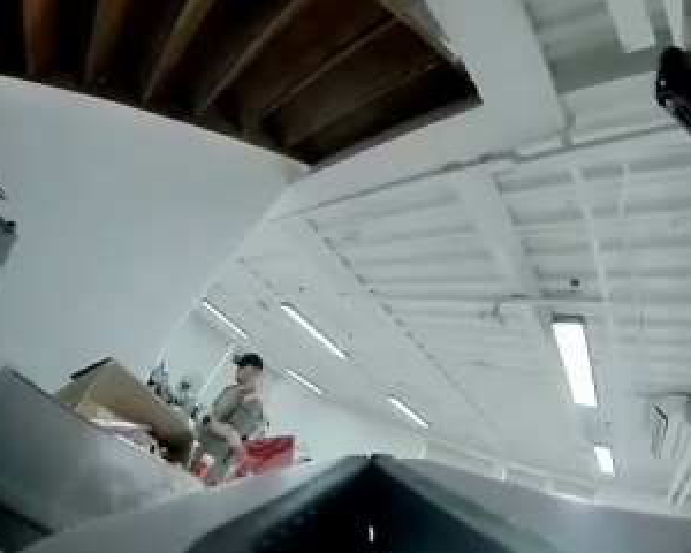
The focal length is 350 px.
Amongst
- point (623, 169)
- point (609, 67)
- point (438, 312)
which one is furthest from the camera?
point (438, 312)

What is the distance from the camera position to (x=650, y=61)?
2.692 ft

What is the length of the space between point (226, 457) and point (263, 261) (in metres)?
2.378

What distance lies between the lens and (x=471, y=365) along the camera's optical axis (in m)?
3.527

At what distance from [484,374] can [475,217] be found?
242.0 centimetres

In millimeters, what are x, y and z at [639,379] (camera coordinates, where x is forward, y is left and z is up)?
(2232, -2391, -826)

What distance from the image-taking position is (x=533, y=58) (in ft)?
3.203

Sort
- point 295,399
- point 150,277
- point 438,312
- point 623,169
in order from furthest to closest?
point 295,399
point 438,312
point 150,277
point 623,169

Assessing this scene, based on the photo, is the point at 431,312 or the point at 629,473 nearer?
the point at 431,312

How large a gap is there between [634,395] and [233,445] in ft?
11.103

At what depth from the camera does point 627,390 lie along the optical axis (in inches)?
95.41

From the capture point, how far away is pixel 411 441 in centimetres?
596.7

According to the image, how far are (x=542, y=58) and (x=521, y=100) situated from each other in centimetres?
17.4

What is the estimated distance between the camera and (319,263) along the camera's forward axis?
329.8 centimetres

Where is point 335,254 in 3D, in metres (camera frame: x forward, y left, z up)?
(3.183, 0.095, 0.203)

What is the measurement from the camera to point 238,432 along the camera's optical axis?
2.504 metres

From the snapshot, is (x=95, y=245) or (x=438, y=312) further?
(x=438, y=312)

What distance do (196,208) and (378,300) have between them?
210.9 centimetres

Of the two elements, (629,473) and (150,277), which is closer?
(150,277)

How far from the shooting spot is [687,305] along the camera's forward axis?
5.042 feet

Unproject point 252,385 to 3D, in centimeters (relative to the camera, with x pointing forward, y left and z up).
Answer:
(266.5, 75.2, -87.3)

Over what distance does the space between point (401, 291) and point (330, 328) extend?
5.873 ft

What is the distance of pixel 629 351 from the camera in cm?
208.6
